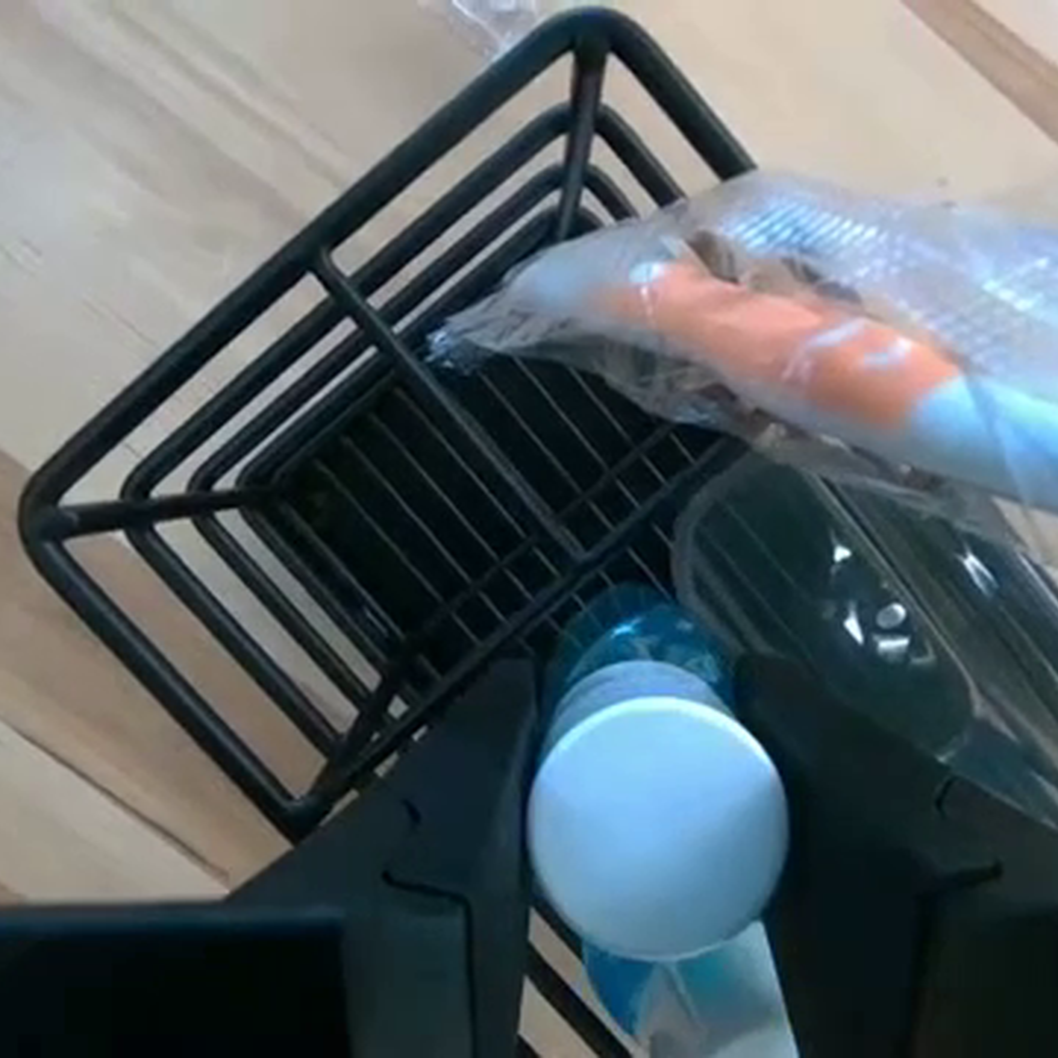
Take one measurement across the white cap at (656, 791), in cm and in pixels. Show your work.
Real size ~ 2.2 cm
Endpoints: (656, 697), (656, 959)
Size in the image = 959 - 697 = 262 px
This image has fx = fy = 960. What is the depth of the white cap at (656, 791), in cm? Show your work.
Depth = focal length * real size / size in the image = 960 * 2.2 / 262 = 8.1 cm
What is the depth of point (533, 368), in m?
0.17
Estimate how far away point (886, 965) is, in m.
0.07
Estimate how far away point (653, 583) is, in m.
0.17
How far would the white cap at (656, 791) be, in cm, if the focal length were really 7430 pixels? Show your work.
Depth = focal length * real size / size in the image = 7430 * 2.2 / 262 = 62.4 cm
